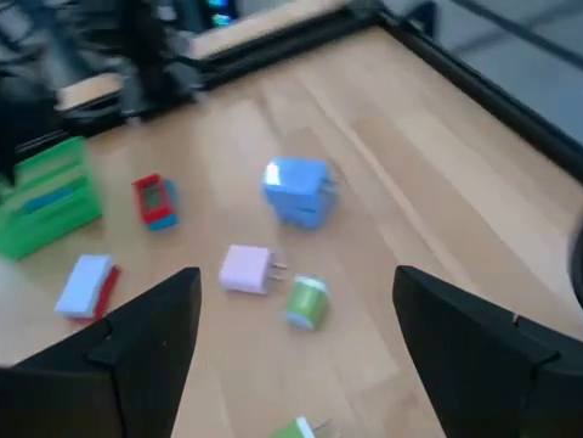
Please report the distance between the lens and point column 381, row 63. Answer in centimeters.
57.0

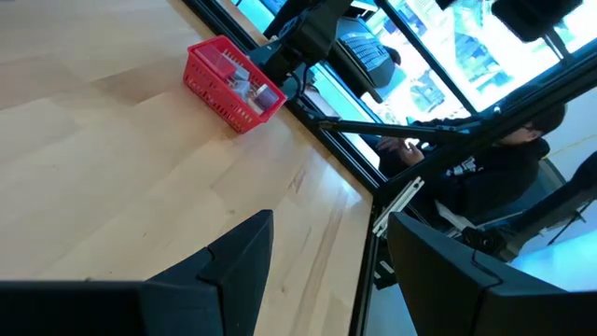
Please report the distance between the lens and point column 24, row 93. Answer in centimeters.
30.8

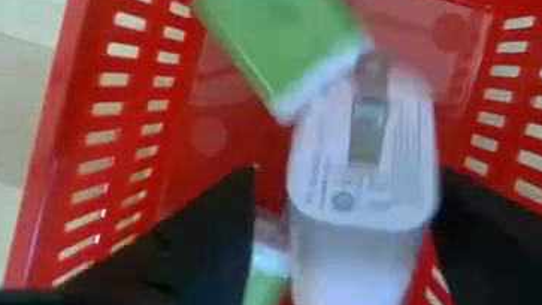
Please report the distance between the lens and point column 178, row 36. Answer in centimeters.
13.5

